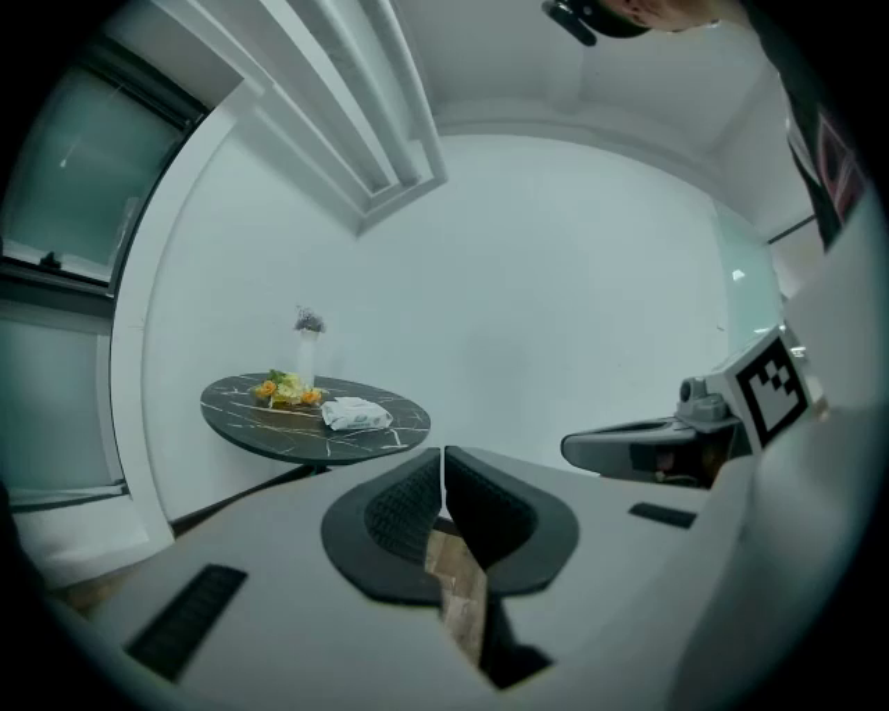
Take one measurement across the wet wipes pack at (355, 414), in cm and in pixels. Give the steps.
True size ≈ 19.7 cm
Opposite edges: (321, 414), (391, 414)
Size in pixels = 391 - 321 = 70 px
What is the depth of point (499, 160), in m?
1.01
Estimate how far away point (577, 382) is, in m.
0.85
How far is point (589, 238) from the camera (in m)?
0.86
